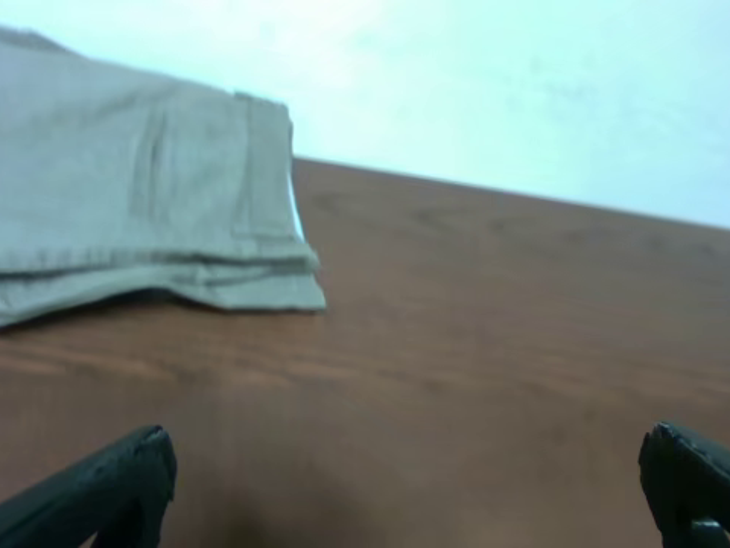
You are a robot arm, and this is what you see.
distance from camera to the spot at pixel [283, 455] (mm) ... 288
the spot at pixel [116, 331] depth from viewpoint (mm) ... 339
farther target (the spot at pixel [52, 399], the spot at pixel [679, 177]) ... spot at pixel [679, 177]
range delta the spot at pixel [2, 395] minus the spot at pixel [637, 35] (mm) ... -247
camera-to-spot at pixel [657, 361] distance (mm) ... 424
